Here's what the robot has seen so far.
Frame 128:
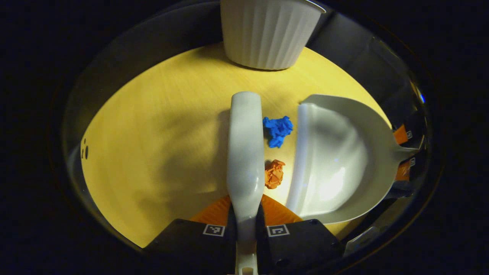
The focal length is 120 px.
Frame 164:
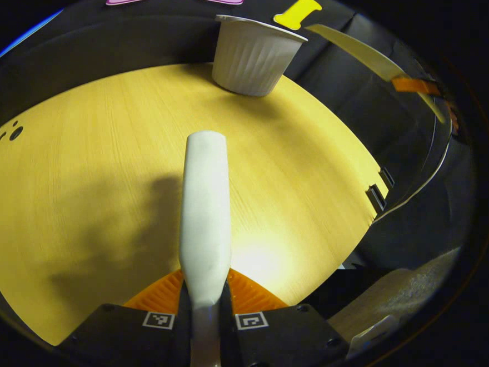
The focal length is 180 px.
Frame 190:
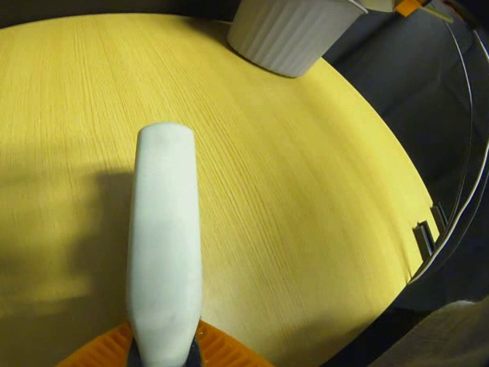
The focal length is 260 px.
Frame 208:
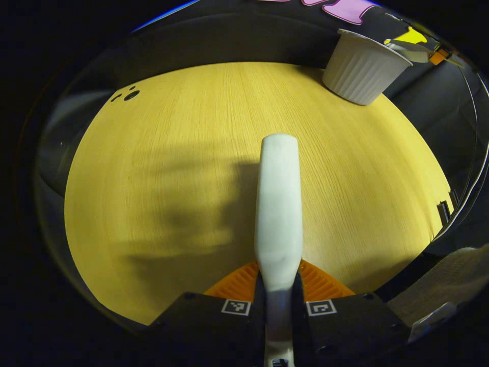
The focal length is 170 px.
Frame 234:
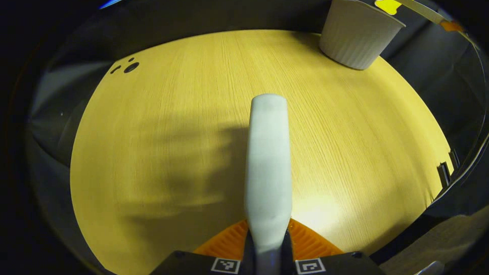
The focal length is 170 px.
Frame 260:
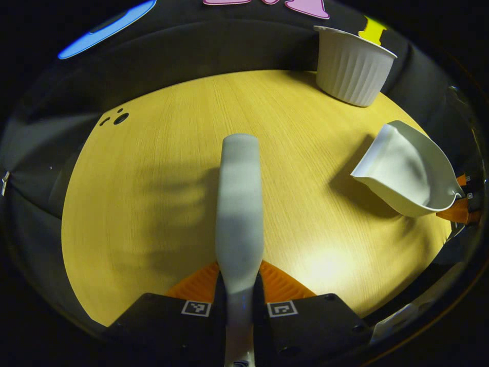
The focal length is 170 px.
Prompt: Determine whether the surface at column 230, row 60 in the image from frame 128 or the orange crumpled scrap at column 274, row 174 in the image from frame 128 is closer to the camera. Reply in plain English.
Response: The orange crumpled scrap at column 274, row 174 in the image from frame 128 is closer to the camera.

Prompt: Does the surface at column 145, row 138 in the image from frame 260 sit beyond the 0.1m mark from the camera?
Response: Yes.

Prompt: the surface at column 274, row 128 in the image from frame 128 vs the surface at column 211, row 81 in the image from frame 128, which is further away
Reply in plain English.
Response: That's the surface at column 211, row 81 in the image from frame 128.

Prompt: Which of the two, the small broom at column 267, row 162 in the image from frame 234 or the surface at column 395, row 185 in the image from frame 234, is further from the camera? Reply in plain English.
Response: The surface at column 395, row 185 in the image from frame 234, I'd say.

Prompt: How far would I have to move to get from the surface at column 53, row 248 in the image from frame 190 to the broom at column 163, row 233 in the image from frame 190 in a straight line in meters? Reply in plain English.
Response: Approximately 0.110m.

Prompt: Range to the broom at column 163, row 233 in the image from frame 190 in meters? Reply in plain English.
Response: I'd say 0.104m.

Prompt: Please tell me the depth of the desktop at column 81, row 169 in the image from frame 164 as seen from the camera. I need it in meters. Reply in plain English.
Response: It's roughly 0.195m from the lens.

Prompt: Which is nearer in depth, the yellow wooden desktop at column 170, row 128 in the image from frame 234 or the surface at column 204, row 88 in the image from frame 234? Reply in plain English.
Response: The yellow wooden desktop at column 170, row 128 in the image from frame 234, by the look of it.

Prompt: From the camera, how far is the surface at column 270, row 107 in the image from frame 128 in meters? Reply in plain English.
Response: The depth is 0.208m.

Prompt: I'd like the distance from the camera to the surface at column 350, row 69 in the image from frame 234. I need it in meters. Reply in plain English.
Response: Depth: 0.313m.

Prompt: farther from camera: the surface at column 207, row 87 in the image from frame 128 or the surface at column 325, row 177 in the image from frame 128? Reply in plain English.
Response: The surface at column 207, row 87 in the image from frame 128 sits farther back.

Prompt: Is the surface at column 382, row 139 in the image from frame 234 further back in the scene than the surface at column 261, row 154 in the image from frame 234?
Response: Yes.

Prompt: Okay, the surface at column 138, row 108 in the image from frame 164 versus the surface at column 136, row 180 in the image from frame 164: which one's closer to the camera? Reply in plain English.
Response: The surface at column 136, row 180 in the image from frame 164 sits closer.

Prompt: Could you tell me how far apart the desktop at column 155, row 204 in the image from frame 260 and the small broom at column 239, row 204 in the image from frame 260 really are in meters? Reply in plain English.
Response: About 0.147m, straight-line.

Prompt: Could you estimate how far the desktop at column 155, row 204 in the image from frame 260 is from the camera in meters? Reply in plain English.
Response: Roughly 0.199m.

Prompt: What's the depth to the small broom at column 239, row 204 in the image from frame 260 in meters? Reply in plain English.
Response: About 0.111m.

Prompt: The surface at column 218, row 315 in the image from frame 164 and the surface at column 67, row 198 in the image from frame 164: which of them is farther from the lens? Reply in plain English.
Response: The farther one is the surface at column 67, row 198 in the image from frame 164.

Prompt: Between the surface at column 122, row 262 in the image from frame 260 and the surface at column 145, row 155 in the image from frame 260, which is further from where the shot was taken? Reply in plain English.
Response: The surface at column 145, row 155 in the image from frame 260 is the more distant one.

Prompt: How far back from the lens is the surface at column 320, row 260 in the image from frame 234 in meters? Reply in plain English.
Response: About 0.056m from the camera.

